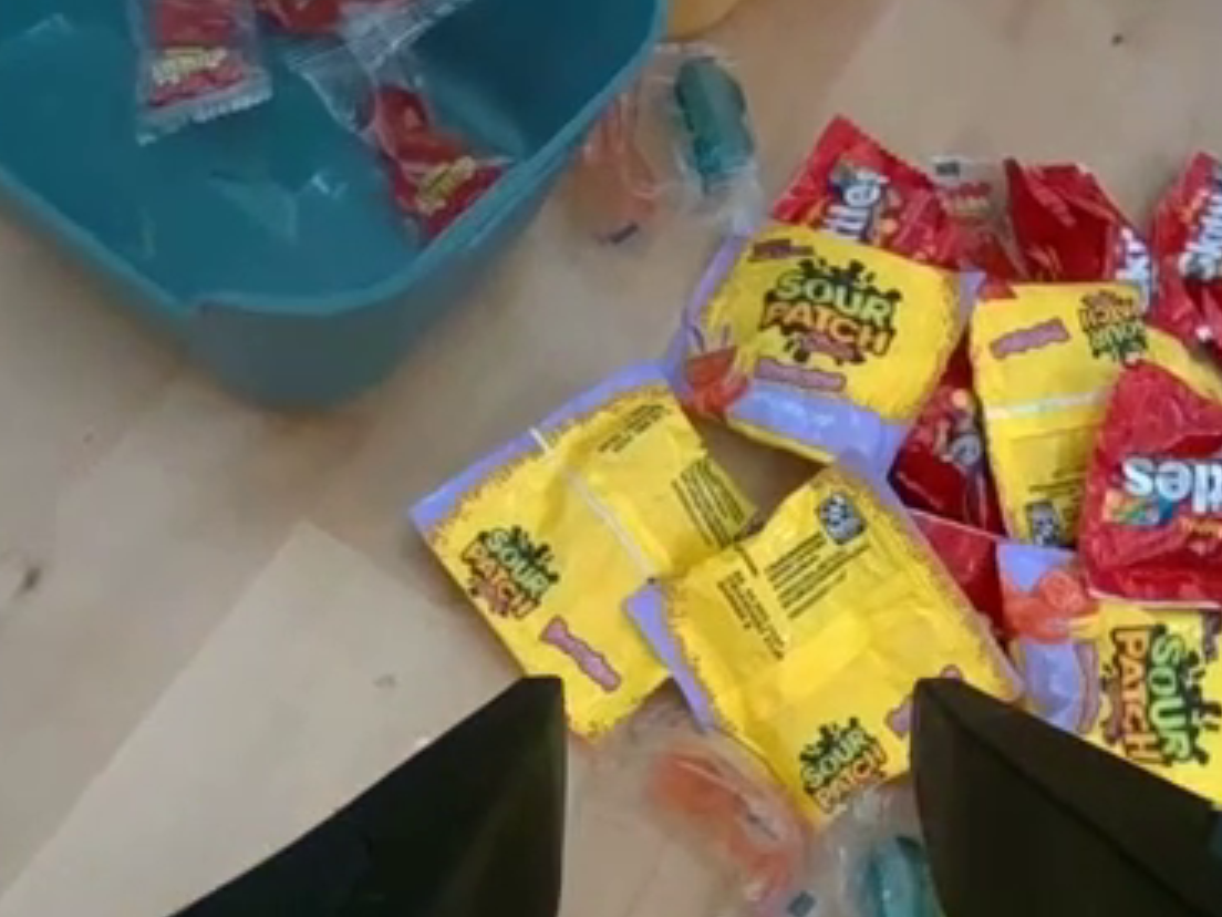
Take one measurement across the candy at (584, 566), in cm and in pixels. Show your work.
Real size ~ 7.4 cm
Opposite edges: (494, 629), (721, 472)
Apparent size = sqrt((721 - 494)**2 + (629 - 472)**2) = 276 px
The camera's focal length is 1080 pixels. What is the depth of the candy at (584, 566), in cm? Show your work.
Depth = focal length * real size / apparent size = 1080 * 7.4 / 276 = 29.0 cm
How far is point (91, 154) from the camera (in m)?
0.28
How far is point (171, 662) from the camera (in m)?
0.25
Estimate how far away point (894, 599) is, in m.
0.28
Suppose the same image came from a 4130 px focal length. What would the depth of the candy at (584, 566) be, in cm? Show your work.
Depth = focal length * real size / apparent size = 4130 * 7.4 / 276 = 110.7 cm
